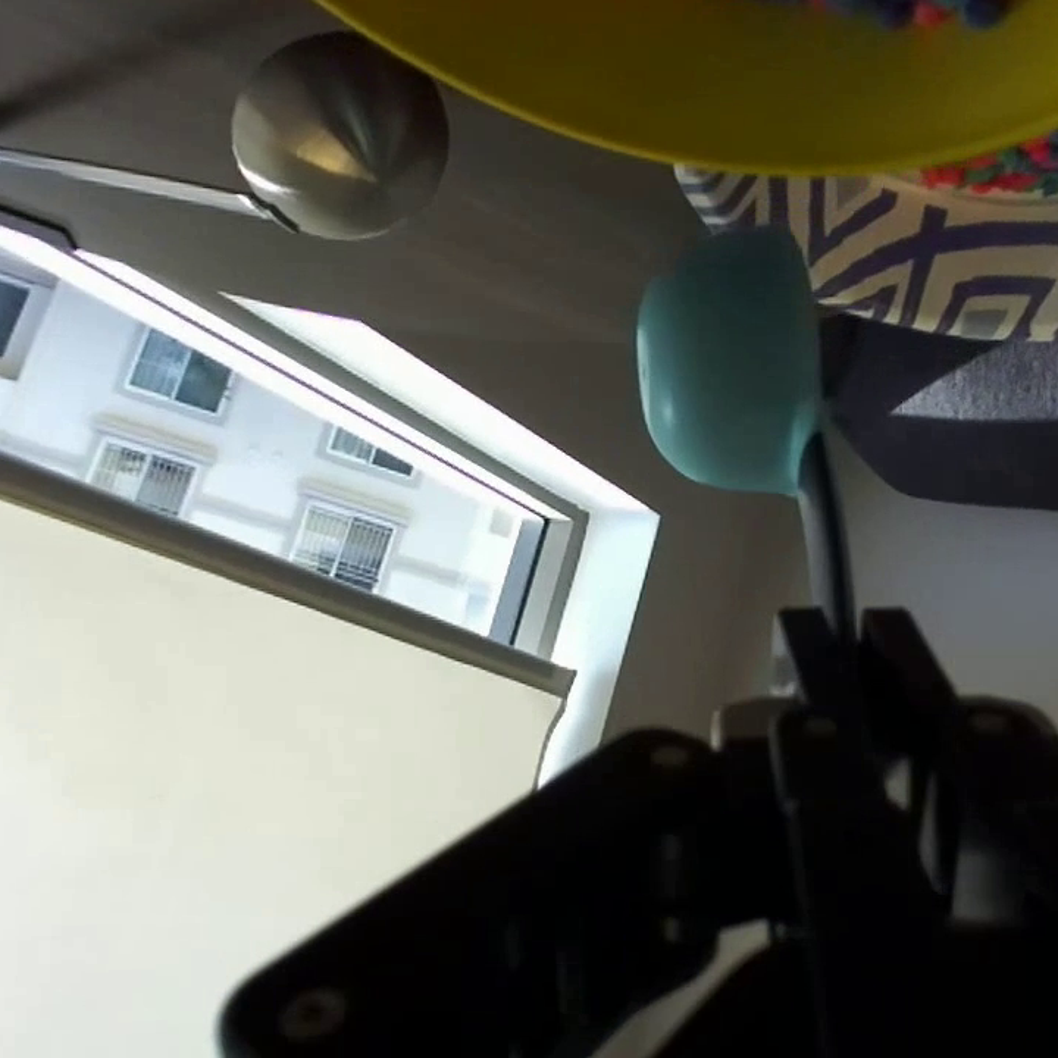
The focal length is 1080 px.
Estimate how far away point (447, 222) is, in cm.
45.9
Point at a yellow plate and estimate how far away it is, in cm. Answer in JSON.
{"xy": [736, 105], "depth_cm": 21.9}
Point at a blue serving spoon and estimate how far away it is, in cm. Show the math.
Location: (732, 368)
Edge pixels: (660, 452), (824, 432)
Size in pixels = sqrt((824 - 660)**2 + (452 - 432)**2) = 165 px
True size ~ 3.1 cm
Depth = focal length * true size / size in pixels = 1080 * 3.1 / 165 = 20.3 cm
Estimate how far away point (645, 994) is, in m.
0.116
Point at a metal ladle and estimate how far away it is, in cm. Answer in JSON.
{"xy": [343, 132], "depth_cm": 34.1}
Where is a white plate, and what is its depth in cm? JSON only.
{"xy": [988, 279], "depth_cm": 33.8}
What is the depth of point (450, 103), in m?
0.368
